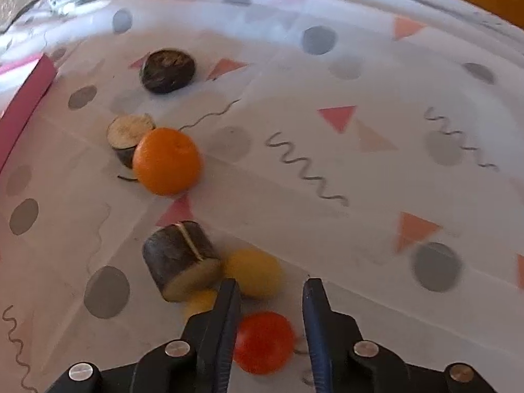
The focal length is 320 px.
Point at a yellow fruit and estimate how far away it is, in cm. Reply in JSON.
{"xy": [254, 271], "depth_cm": 14.6}
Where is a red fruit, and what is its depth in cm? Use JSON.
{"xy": [270, 342], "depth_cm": 12.8}
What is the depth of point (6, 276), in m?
0.166
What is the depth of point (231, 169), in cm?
19.7
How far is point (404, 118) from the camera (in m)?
0.209
